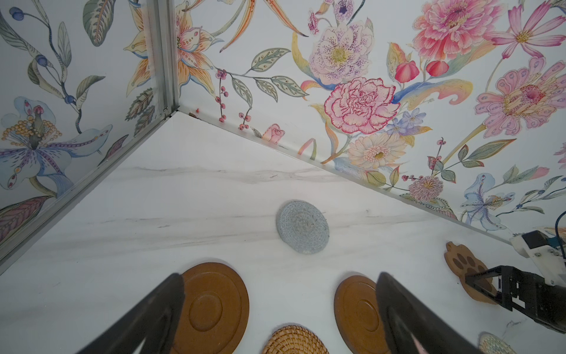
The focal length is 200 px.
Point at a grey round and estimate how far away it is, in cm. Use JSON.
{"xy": [301, 221], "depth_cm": 39.2}
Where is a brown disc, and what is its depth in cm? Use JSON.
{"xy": [213, 322], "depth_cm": 25.0}
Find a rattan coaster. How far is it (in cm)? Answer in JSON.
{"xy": [293, 339], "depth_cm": 26.7}
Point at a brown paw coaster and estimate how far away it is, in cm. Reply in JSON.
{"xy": [462, 263], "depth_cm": 45.3}
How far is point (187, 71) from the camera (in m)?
0.470
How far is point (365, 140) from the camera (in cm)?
50.4
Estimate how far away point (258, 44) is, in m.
0.412
